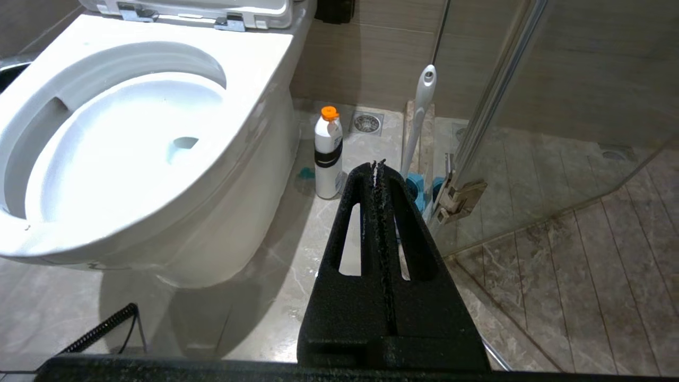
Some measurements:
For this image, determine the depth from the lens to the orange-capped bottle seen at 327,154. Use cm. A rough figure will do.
76cm
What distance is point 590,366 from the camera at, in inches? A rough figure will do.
25in
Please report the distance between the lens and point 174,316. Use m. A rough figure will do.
0.72m
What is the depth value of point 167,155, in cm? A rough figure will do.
69cm
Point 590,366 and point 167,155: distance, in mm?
913mm
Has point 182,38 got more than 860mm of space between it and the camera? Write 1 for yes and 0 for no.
0
